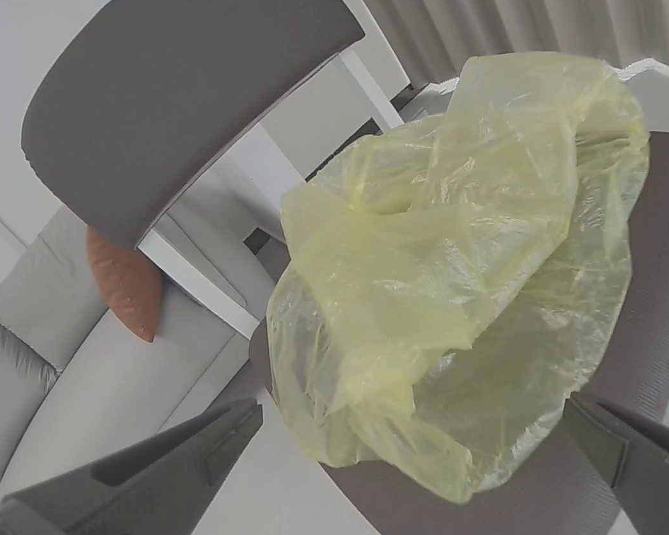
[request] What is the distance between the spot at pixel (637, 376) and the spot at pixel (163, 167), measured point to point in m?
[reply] 0.423 m
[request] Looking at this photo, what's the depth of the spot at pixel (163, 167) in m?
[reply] 0.323 m
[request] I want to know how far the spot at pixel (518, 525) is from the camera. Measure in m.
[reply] 0.128 m
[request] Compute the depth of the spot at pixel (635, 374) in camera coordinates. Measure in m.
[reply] 0.129 m
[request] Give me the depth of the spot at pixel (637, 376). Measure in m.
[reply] 0.128 m
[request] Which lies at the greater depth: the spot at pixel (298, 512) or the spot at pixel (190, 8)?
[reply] the spot at pixel (298, 512)
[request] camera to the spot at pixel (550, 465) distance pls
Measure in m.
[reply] 0.134 m
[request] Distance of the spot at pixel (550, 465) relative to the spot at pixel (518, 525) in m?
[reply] 0.036 m
